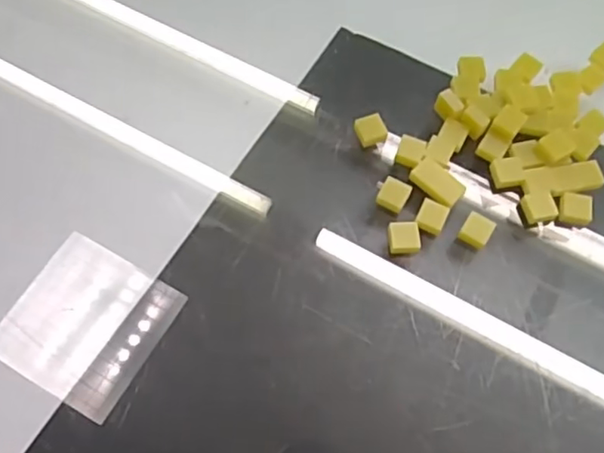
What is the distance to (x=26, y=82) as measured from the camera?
1030mm

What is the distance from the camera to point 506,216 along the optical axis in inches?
39.99

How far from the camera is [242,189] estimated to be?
92.0 cm

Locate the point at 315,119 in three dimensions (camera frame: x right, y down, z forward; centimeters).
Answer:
(2.2, -18.0, 100.6)

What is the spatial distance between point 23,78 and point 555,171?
1.02 metres

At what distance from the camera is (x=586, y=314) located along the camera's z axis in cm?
95.0

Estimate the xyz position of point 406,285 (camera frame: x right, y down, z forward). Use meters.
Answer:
(0.157, 0.088, 0.899)

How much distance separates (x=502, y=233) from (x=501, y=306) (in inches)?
4.85

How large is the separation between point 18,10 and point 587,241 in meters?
1.17

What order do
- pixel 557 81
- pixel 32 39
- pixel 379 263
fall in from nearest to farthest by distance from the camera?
pixel 557 81
pixel 379 263
pixel 32 39

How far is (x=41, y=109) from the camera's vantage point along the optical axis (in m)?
1.00

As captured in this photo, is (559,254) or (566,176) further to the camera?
(559,254)

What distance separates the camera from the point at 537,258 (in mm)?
990

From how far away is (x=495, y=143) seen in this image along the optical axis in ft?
0.78

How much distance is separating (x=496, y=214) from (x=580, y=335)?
236 millimetres

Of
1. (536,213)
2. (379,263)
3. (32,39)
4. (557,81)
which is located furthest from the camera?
(32,39)

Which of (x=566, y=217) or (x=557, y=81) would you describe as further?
(x=557, y=81)

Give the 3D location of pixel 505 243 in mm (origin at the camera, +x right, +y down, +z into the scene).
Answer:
(345, 29, 1016)

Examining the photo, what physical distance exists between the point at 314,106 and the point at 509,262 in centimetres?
42.5

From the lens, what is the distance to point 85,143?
3.305 ft

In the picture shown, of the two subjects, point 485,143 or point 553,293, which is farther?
point 553,293

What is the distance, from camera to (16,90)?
1009 mm

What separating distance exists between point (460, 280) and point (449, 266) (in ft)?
0.10
